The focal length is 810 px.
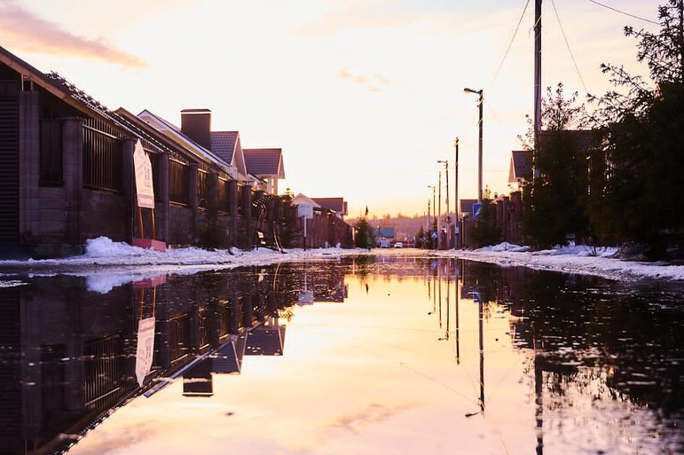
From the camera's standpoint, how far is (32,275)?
663 inches

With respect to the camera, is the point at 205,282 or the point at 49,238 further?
the point at 49,238

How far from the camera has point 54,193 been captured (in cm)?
2544

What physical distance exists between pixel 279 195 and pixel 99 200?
4040 cm

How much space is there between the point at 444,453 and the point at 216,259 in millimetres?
28321

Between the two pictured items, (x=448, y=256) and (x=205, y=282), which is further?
(x=448, y=256)

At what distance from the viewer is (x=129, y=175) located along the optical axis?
100 ft

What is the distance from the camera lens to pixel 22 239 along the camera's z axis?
995 inches

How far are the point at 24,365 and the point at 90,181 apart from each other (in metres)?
23.2

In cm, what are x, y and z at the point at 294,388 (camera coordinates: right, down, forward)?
(-26, 88, 441)

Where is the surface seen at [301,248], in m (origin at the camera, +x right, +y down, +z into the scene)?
(-4.02, 2.11, 79.64)

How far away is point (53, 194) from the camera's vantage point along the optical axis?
83.4ft

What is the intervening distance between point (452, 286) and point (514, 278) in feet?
8.04

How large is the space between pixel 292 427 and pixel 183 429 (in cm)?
46

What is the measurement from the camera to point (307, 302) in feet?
34.8

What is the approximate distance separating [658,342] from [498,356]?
1.38 m

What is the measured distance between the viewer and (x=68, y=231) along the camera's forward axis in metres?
25.5

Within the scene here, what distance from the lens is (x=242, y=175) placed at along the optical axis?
65522mm

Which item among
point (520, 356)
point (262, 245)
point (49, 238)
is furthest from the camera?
point (262, 245)

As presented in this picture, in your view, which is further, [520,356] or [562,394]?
[520,356]

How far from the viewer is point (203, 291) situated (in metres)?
12.1

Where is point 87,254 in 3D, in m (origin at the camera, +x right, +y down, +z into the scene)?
(-8.06, 0.87, 25.45)

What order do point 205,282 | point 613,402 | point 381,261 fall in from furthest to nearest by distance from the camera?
point 381,261
point 205,282
point 613,402
